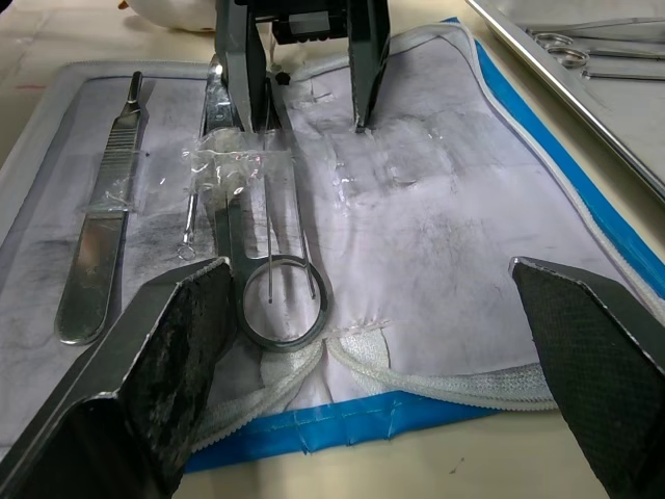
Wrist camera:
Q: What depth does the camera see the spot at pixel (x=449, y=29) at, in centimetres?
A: I'd say 18.2 cm.
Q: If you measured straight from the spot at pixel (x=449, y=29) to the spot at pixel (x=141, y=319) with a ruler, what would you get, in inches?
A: They're about 7.1 in apart.
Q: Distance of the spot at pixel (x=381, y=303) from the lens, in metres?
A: Estimated at 0.100 m.
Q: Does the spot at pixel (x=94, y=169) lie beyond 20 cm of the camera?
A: No.
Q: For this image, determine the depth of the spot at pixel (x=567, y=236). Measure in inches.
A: The depth is 4.4 in.
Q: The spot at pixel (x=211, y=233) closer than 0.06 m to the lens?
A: No.
